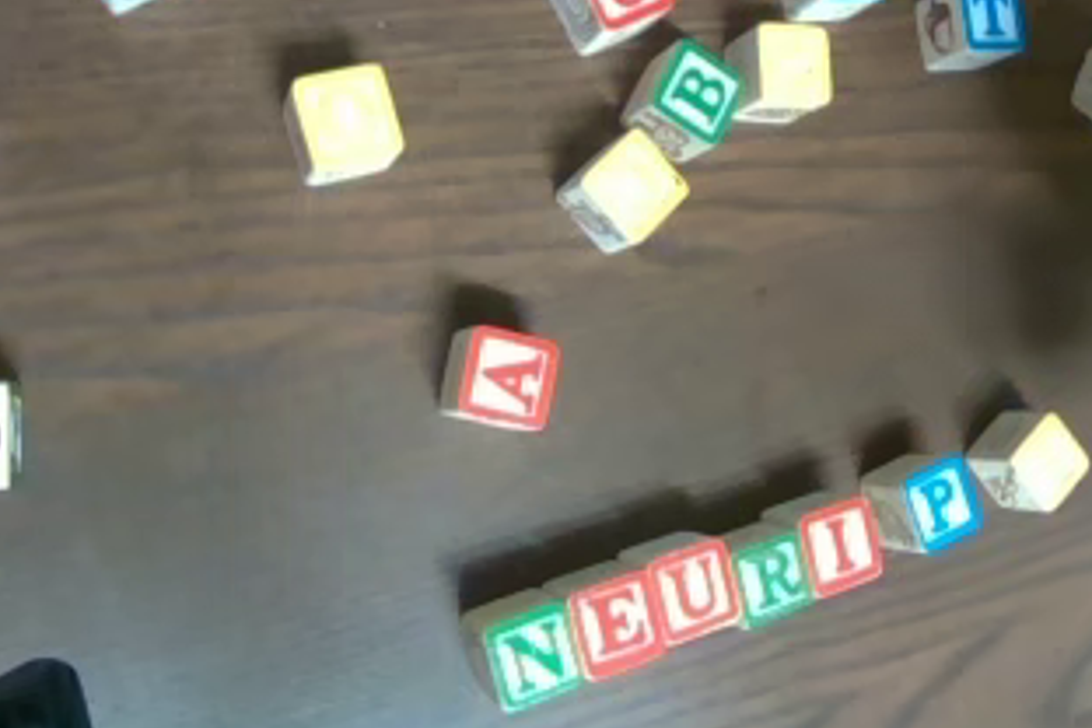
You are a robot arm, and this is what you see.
Does a 6.3 cm opening suffice to grasp the yellow cube at pixel (341, 120) across its width? Return a boolean.
Answer:
True
How far into the scene is the yellow cube at pixel (341, 120), counting from the camera? Reply in plain English.
Answer:
The yellow cube at pixel (341, 120) sits 36.4 cm from the camera.
